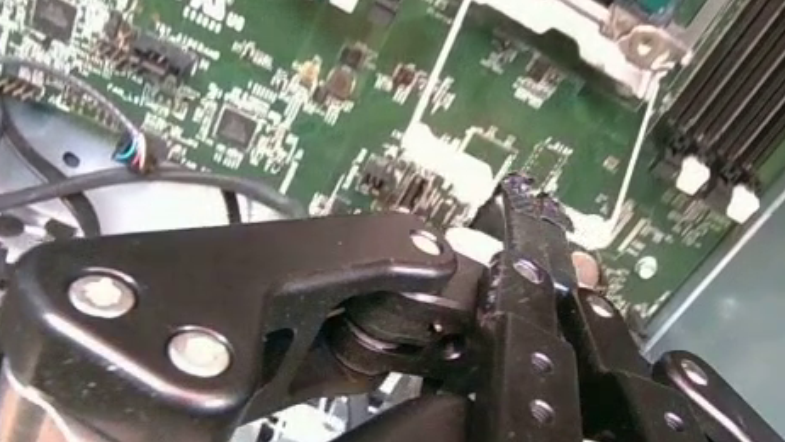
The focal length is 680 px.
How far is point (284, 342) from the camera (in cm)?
9.4
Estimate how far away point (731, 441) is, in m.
0.11
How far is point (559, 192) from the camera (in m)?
0.23
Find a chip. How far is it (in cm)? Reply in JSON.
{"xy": [53, 14], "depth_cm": 19.4}
